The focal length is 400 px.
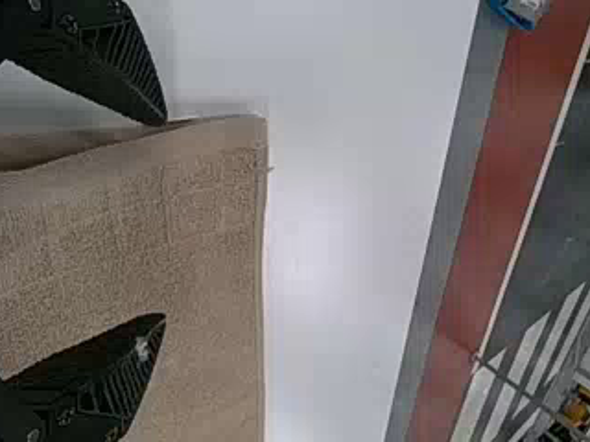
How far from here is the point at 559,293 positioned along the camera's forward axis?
14.040ft

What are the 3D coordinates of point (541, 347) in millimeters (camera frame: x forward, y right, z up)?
(4794, 3094, -1591)

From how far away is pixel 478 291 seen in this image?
2818 millimetres

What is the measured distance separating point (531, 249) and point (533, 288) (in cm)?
71.3

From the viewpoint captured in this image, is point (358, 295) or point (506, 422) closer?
point (358, 295)

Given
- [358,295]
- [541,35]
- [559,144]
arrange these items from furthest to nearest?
1. [559,144]
2. [541,35]
3. [358,295]

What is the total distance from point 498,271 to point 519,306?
0.97 meters

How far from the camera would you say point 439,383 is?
3119 mm

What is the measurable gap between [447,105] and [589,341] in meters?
8.42

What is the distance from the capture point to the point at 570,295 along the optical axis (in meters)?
4.62

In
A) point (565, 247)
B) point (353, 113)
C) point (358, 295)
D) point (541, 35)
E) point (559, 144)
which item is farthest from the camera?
point (565, 247)

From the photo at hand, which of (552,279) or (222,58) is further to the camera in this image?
(552,279)

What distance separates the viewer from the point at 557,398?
686.2 centimetres

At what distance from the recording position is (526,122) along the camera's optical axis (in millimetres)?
2192

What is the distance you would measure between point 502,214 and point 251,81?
2647 mm

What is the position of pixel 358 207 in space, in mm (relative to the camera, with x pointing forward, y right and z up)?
(363, 59, 13)

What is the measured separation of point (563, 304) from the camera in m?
4.62

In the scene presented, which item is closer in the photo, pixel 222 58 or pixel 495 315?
pixel 222 58

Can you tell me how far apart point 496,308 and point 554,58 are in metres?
2.00

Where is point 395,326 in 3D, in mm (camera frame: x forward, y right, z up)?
(483, 124, -130)

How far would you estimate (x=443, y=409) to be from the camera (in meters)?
3.48

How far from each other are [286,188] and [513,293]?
362.4 cm

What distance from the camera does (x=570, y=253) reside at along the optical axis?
3.90 metres
